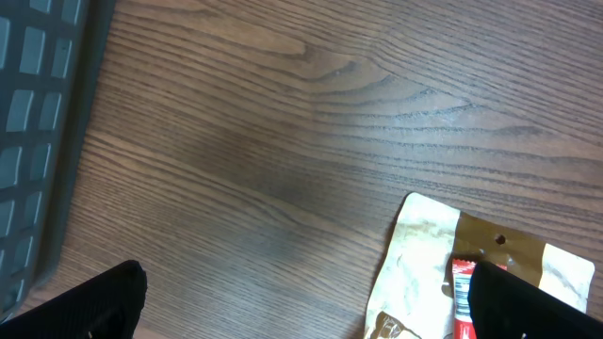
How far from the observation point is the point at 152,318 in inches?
10.98

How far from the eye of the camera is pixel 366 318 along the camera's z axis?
258 mm

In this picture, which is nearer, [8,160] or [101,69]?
[8,160]

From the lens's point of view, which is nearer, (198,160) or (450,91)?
(450,91)

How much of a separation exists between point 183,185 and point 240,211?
54 millimetres

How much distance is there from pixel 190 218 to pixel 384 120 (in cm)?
18.0

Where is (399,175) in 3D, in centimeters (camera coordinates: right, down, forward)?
(7.5, 0.4, 24.1)

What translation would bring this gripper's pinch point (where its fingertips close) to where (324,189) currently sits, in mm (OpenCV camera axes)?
(18, -18, 152)

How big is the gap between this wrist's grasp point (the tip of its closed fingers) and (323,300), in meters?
0.184

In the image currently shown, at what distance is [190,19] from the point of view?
239mm

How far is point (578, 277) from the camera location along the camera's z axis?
0.236m

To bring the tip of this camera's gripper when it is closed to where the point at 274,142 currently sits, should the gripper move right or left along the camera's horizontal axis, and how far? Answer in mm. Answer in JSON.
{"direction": "left", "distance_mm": 22}

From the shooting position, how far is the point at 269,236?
257 mm

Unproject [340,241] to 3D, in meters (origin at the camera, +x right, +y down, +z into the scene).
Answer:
(0.031, 0.059, 0.253)

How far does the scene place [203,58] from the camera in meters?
0.242

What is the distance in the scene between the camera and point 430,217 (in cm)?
24.1

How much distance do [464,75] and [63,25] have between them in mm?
299

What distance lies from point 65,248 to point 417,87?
0.336 meters

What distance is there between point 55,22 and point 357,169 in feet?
0.803

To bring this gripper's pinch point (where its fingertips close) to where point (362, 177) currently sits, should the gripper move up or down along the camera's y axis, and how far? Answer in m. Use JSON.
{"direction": "up", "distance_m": 0.028}

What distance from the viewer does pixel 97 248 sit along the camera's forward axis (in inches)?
10.78

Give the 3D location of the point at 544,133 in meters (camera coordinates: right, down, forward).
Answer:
(0.181, -0.028, 0.227)

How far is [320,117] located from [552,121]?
173 millimetres

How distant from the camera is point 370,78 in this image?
23.3cm
